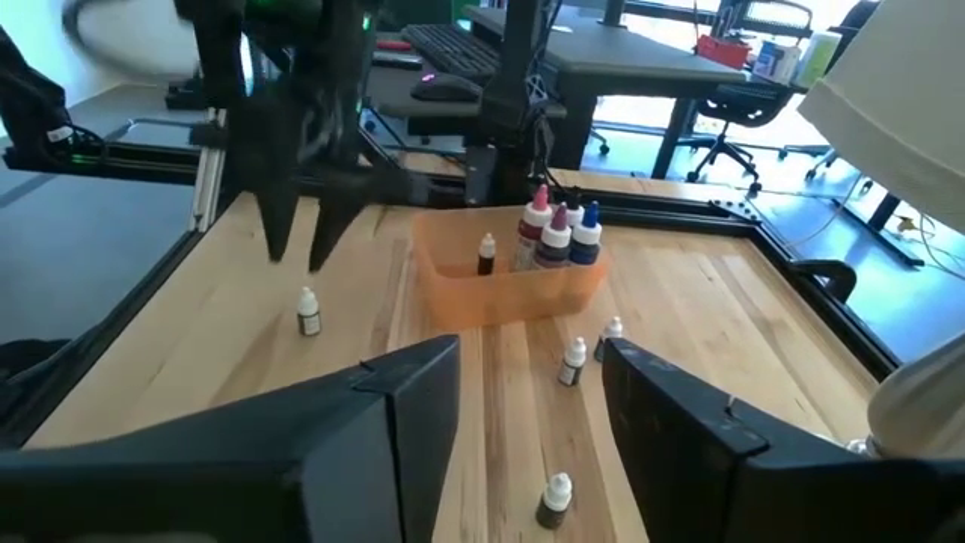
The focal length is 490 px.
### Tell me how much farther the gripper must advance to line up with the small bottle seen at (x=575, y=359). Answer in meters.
0.27 m

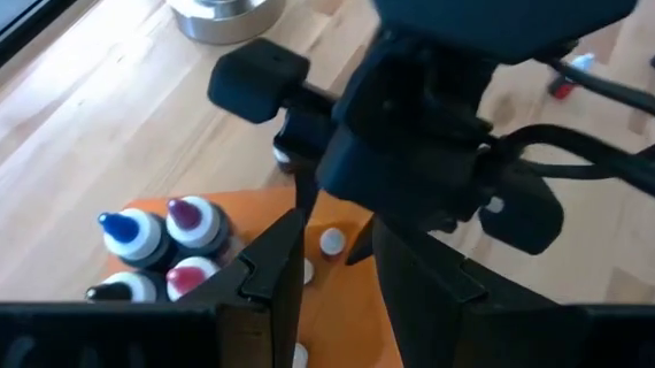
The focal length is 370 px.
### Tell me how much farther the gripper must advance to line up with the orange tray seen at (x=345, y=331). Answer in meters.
0.12 m

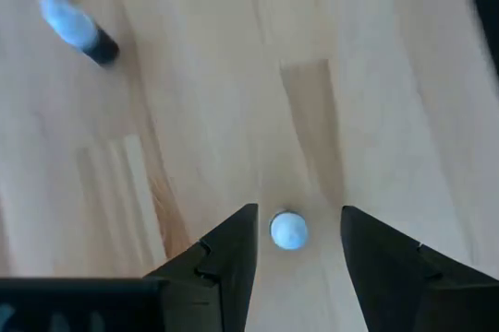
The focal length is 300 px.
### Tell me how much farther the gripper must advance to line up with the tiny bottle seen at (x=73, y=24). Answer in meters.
0.07 m

